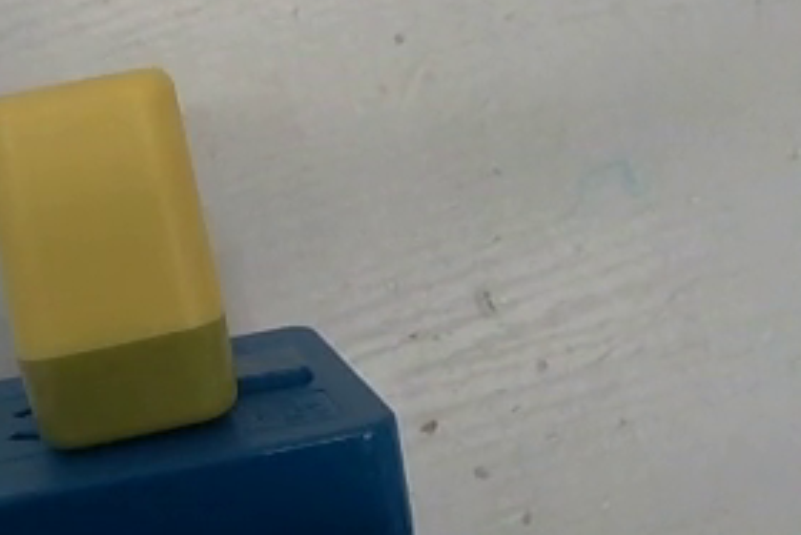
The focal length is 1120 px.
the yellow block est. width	2.5 cm.
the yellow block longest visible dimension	4.3 cm.
